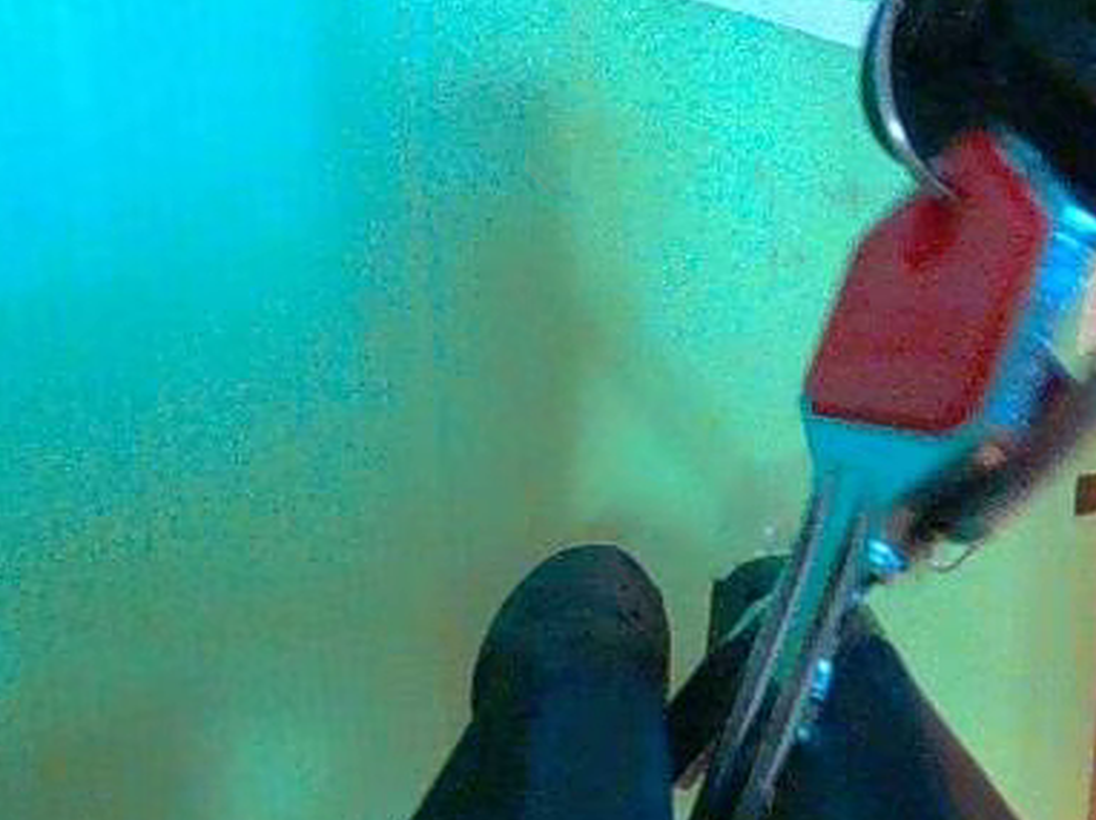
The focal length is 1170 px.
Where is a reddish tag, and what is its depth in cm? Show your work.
Location: (945, 273)
Endpoints: (875, 425), (1000, 148)
Span in pixels = √((1000 − 875)² + (425 − 148)²) = 304 px
True span ≈ 1.9 cm
Distance = focal length × true span / span in pixels = 1170 × 1.9 / 304 = 7.3 cm
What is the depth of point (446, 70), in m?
0.189
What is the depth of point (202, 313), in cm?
15.9
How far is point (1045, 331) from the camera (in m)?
0.074
